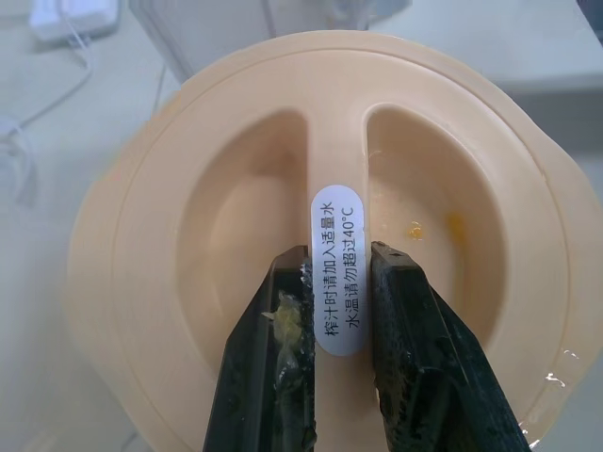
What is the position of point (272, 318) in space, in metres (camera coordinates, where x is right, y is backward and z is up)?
(-0.005, -0.068, -0.017)

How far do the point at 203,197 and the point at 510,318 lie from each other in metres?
0.091

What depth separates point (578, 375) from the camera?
9.0cm

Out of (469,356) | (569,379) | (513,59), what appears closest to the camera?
(469,356)

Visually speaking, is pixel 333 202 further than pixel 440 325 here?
Yes

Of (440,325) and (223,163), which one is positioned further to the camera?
(223,163)

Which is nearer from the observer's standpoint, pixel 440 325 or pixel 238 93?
pixel 440 325

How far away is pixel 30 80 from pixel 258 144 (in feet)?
1.322

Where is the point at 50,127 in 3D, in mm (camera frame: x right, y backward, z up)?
(-238, -348, 96)

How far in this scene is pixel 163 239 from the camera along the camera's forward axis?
104mm

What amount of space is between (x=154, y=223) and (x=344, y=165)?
0.182 ft

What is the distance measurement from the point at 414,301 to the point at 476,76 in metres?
0.082

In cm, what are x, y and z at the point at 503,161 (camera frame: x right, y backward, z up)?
(5.9, -10.7, 1.9)

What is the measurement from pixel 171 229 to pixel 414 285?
0.067m

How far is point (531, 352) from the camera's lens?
92mm

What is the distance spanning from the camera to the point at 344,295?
8.8cm

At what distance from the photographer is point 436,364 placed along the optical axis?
0.197 ft

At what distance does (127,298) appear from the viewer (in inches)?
3.93

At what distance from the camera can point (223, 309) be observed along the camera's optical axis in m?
0.114

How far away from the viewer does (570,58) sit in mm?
305

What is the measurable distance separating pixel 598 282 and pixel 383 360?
66 mm

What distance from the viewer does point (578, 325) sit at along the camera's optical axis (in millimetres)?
94

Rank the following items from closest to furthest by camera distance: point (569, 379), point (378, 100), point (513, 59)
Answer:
point (569, 379)
point (378, 100)
point (513, 59)
